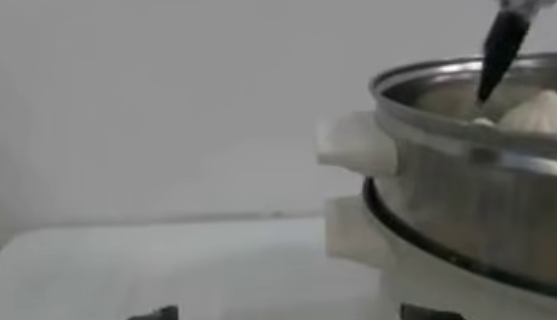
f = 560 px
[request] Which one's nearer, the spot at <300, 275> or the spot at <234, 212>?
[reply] Pretty sure it's the spot at <300, 275>.
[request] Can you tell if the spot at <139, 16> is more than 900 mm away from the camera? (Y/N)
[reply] N
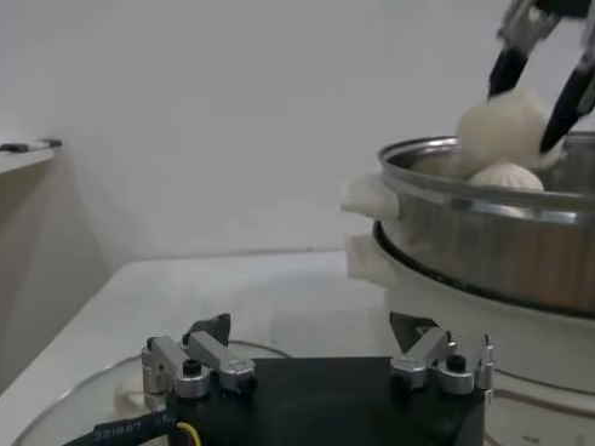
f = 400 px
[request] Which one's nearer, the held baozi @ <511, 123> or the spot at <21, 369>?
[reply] Pretty sure it's the held baozi @ <511, 123>.
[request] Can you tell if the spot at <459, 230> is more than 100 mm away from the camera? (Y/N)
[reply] Y
